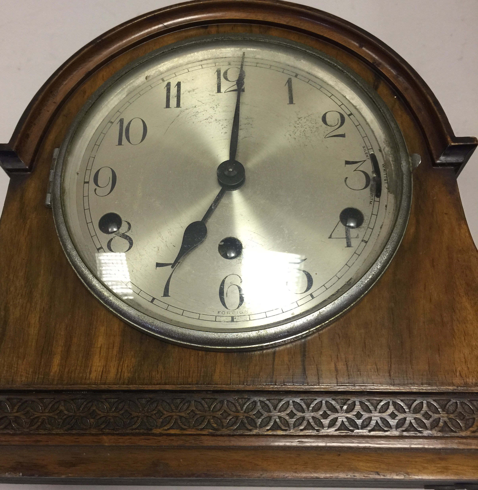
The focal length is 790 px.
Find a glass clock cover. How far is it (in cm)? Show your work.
Pixel: (232, 191)
Edge pixels: (56, 209), (408, 174)
Size in the image = sqrt((408 - 56)^2 + (209 - 174)^2) = 354 px
Real size ≈ 16.7 cm
Distance = focal length * real size / size in the image = 790 * 16.7 / 354 = 37.3 cm
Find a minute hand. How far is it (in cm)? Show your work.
Pixel: (236, 114)
Edge pixels: (231, 161), (243, 53)
Size in the image = sqrt((243 - 231)^2 + (161 - 53)^2) = 109 px
Real size ≈ 5.3 cm
Distance = focal length * real size / size in the image = 790 * 5.3 / 109 = 38.4 cm
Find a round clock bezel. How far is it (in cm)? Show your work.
Pixel: (252, 335)
Edge pixels: (66, 254), (409, 205)
Size in the image = sqrt((409 - 66)^2 + (254 - 205)^2) = 346 px
Real size ≈ 15.3 cm
Distance = focal length * real size / size in the image = 790 * 15.3 / 346 = 34.9 cm
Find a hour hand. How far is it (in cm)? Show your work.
Pixel: (194, 233)
Edge pixels: (165, 266), (225, 188)
Size in the image = sqrt((225 - 165)^2 + (266 - 188)^2) = 98 px
Real size ≈ 4.6 cm
Distance = focal length * real size / size in the image = 790 * 4.6 / 98 = 37.1 cm
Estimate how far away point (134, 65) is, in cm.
39.6
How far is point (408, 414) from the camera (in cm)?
32.8
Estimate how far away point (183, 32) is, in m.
0.41
